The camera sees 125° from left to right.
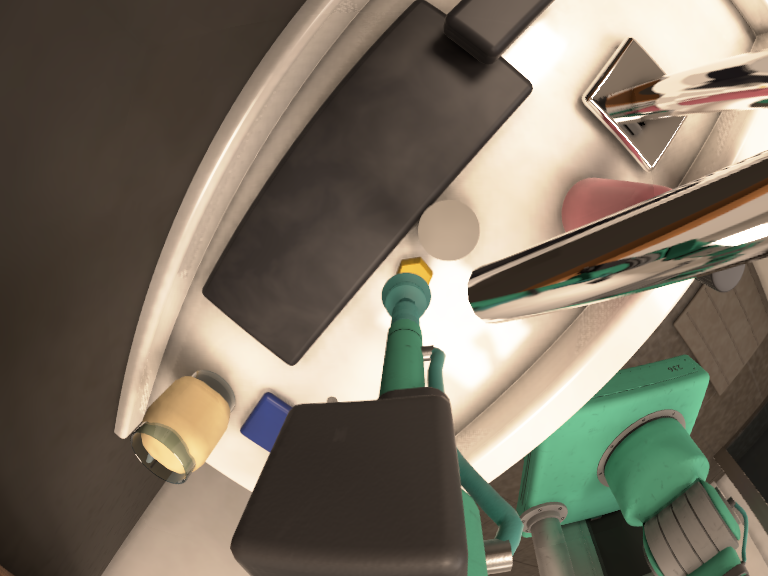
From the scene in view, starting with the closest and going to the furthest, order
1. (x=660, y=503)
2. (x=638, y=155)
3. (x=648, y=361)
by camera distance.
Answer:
(x=638, y=155) → (x=660, y=503) → (x=648, y=361)

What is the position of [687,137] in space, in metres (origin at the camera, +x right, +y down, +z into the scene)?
(0.316, -0.157, 0.245)

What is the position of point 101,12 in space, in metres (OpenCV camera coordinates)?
(-0.116, -0.113, 0.078)

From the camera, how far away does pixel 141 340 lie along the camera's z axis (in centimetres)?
31.4

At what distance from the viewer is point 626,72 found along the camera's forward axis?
0.221 m

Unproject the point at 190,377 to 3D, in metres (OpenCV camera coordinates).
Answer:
(-0.222, 0.103, 0.352)

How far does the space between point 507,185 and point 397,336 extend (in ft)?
0.656

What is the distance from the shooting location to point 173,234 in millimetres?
271

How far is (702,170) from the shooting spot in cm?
22.9

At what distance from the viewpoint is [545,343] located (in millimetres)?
334

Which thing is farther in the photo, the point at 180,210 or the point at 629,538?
the point at 629,538

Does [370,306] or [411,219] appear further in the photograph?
[370,306]

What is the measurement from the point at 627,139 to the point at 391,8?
242mm

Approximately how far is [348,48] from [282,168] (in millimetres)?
125

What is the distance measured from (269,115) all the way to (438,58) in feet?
0.485

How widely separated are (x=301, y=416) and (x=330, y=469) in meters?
0.016

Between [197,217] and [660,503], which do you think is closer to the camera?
[197,217]

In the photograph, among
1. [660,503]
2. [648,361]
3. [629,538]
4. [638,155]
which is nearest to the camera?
[638,155]

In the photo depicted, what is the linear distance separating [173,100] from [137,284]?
0.177 metres

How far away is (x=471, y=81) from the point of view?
9.73 inches

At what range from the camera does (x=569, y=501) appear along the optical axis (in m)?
0.457

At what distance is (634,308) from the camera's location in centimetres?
25.3

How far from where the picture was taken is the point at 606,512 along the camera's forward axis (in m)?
0.467
